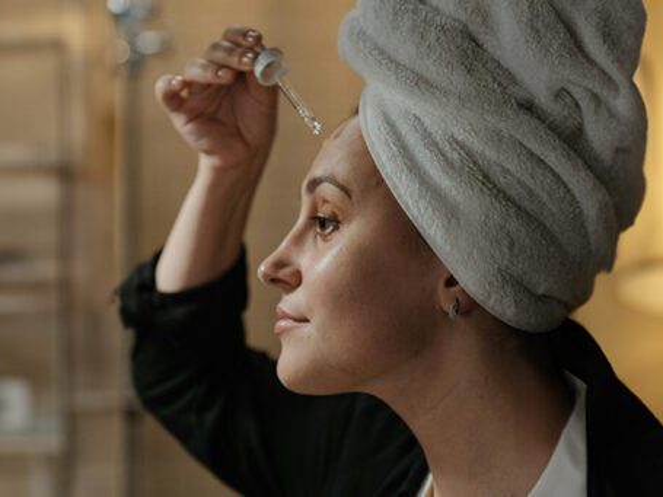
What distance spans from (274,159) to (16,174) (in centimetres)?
138

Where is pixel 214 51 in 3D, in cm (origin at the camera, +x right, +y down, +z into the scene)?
(-8, -13, 110)

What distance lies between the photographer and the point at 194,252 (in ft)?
4.10

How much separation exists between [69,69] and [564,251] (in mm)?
4016

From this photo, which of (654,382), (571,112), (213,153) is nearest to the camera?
(571,112)

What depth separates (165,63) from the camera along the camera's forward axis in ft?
14.4

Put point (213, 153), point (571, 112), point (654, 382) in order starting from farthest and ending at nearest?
point (654, 382) > point (213, 153) > point (571, 112)

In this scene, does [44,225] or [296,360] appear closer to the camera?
[296,360]

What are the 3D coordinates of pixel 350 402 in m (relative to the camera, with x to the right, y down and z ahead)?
(0.01, 0.12, 1.30)

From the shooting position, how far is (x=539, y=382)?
1090 mm

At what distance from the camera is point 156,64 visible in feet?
14.4

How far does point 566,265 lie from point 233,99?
0.30 meters

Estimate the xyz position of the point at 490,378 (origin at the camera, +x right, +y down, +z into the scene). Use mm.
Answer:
(99, 81, 1067)

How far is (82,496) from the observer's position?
4.85 meters

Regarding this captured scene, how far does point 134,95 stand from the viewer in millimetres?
4347

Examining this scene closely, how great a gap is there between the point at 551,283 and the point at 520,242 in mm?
37

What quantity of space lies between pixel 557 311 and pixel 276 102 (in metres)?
0.26

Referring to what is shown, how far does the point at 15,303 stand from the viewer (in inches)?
183

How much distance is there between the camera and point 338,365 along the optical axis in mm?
1030

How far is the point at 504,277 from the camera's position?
1.00 meters

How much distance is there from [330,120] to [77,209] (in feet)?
4.96

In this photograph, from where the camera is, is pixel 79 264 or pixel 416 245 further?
pixel 79 264

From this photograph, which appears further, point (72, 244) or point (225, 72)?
point (72, 244)
